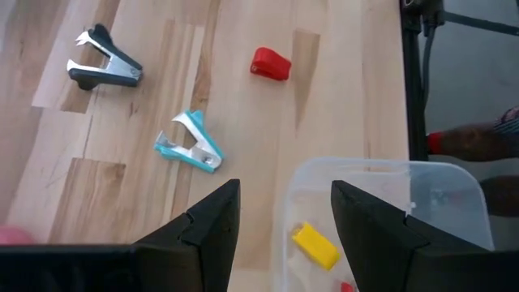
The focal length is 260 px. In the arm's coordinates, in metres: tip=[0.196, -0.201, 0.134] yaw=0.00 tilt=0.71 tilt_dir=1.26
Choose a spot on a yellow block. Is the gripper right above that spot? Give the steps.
Yellow block: at (315, 245)
Where the gripper would land: (235, 215)
Gap right in the picture ≈ 0.061 m
Gap up in the picture ≈ -0.024 m
Picture right, in the arm's axes = (cos(yaw), sin(yaw)) = (cos(0.00), sin(0.00)) = (1.000, 0.000)
Picture up, in the arm's axes = (-sin(yaw), cos(yaw)) = (0.000, 1.000)
Move = gap right × picture right + gap up × picture up = 0.061 × (1.000, 0.000) + (-0.024) × (0.000, 1.000) = (0.061, -0.024) m
Target = tip + move = (0.196, -0.201) + (0.061, -0.024) = (0.257, -0.225) m
Distance to move = √(0.061² + (-0.024)²) = 0.066 m
Lined up (within 0.02 m)? 0.066 ≥ 0.02, so no
